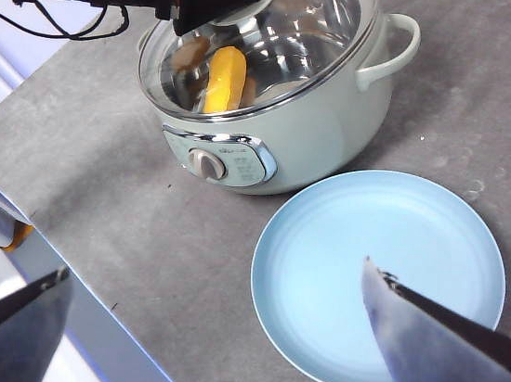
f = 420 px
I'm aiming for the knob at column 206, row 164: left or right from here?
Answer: Left.
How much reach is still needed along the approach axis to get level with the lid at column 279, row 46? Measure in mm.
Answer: 415 mm.
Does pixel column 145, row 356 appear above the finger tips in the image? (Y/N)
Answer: N.
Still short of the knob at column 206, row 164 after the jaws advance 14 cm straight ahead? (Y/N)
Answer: Y.
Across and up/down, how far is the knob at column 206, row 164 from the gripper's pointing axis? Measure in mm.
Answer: Left: 13 mm, then down: 42 mm.
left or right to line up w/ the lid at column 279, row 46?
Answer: Right.
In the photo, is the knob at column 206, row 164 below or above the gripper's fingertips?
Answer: Above.
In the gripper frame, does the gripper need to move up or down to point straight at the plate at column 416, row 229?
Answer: Down.
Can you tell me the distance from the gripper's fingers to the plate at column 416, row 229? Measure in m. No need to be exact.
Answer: 0.30 m.
